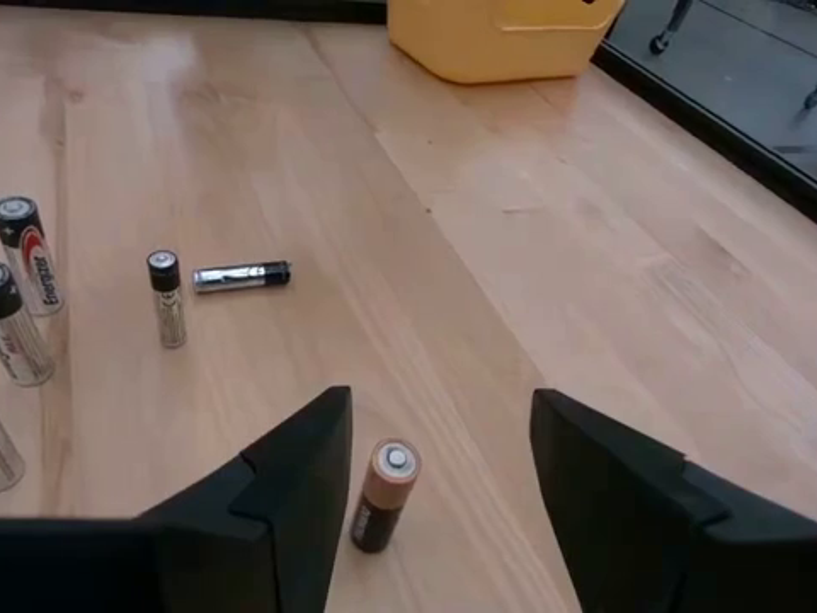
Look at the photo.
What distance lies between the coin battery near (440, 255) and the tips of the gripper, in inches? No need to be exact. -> I don't see any coin battery in this image.
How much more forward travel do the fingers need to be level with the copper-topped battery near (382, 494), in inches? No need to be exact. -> about 1 inch
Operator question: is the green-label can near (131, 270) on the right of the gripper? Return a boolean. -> I can't find the green-label can in this picture.
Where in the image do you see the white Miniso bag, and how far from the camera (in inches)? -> I don't see any white Miniso bag in this image.
